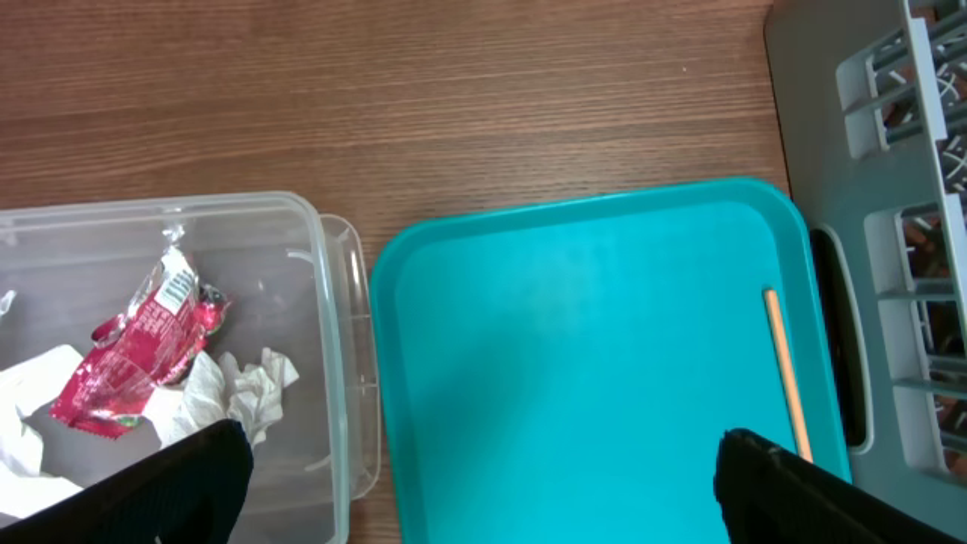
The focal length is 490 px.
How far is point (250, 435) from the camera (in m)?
0.31
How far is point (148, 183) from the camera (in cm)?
33.9
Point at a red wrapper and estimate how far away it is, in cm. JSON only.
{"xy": [148, 340], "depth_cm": 29.8}
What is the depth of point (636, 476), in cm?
33.7
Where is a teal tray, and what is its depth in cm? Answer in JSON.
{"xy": [579, 361], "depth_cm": 34.1}
